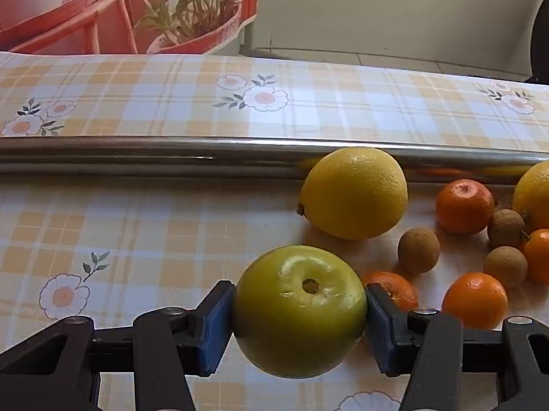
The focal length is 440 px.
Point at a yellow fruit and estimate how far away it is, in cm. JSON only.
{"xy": [355, 195], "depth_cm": 24.2}
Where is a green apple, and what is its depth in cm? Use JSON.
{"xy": [299, 303], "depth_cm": 12.2}
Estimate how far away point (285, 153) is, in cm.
28.8
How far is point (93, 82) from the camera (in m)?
0.374
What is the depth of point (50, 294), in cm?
21.9
